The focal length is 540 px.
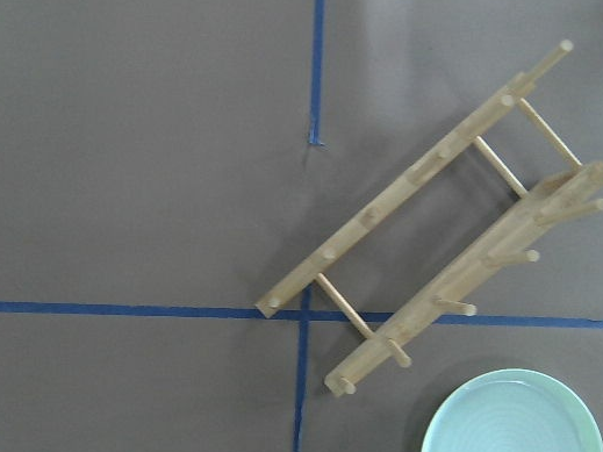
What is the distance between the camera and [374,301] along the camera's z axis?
0.538m

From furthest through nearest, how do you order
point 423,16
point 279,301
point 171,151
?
1. point 423,16
2. point 171,151
3. point 279,301

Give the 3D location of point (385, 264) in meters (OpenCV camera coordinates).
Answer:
(0.084, 0.039, 0.544)

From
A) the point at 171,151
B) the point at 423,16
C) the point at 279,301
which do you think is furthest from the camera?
the point at 423,16

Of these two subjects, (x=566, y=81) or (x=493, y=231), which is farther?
(x=566, y=81)

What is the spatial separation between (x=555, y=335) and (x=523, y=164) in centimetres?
18.1

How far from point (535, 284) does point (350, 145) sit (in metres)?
0.238

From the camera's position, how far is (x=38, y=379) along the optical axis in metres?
0.504

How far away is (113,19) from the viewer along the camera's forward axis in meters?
0.554

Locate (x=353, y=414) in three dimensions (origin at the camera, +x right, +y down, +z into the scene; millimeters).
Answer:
(51, 185, 523)

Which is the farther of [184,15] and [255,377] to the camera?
[184,15]

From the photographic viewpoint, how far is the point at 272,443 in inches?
20.21

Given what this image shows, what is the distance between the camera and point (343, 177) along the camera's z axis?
55.2 cm

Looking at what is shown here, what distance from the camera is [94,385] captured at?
1.664ft

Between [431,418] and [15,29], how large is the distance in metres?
0.567

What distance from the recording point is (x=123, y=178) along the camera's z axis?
534 mm

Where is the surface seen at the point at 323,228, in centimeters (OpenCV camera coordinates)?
(2.2, 0.2, 54.4)

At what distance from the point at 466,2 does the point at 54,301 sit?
20.68 inches

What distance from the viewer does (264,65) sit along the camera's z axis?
56.0cm

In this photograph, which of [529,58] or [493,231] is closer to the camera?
[493,231]

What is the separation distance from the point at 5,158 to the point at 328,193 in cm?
31.8

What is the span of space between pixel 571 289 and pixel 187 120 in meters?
0.431

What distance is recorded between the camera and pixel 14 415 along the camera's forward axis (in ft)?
1.634
